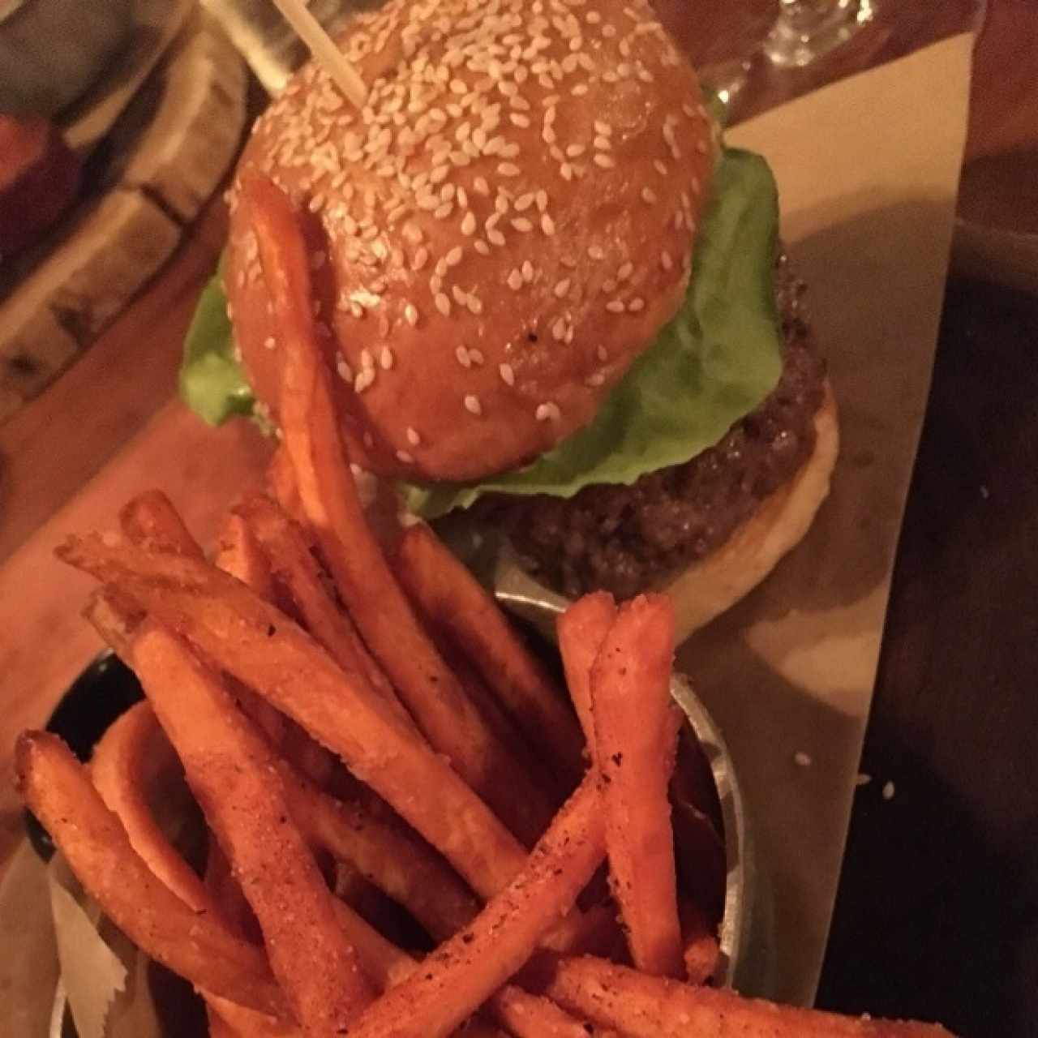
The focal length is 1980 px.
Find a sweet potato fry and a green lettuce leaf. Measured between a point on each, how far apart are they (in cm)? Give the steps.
Sweet potato fry: pixel (362, 544), depth ~ 32.1 cm
Green lettuce leaf: pixel (649, 393), depth ~ 36.3 cm
Difference in the image plane ~ 5.6 cm
Depth difference = 36.3 - 32.1 = 4.2 cm
Distance = sqrt(difference in the image plane**2 + depth difference**2) = sqrt(5.6**2 + 4.2**2) = 7.0 cm
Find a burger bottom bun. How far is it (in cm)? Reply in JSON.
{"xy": [758, 534], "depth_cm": 38.2}
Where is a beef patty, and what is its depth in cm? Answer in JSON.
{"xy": [675, 494], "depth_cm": 37.2}
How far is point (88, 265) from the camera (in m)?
0.480
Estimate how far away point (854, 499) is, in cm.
39.8
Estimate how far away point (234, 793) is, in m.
0.296
